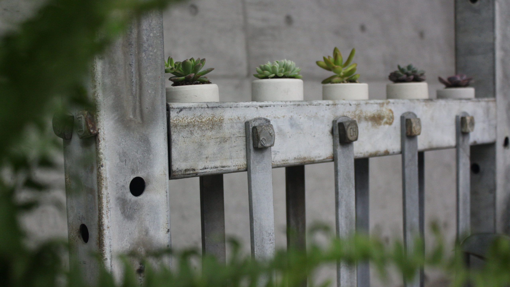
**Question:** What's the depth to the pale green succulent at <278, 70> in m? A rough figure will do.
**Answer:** 1.05

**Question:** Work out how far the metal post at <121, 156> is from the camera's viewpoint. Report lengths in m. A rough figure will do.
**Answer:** 0.84

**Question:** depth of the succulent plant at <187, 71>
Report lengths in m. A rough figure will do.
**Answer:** 0.98

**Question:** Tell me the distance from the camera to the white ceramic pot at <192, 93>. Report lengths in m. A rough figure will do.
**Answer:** 0.95

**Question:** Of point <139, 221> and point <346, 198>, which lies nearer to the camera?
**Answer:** point <139, 221>

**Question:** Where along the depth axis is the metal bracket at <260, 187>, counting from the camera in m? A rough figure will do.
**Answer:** 0.95

